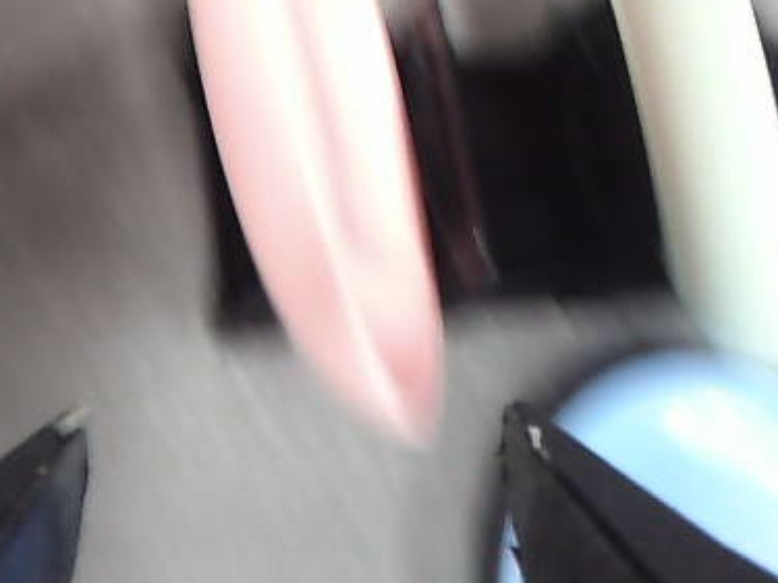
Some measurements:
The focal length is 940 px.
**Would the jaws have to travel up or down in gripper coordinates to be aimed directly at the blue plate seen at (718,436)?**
Down.

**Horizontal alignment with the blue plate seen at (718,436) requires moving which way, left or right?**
right

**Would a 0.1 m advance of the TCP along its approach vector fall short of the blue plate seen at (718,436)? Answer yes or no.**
Yes.

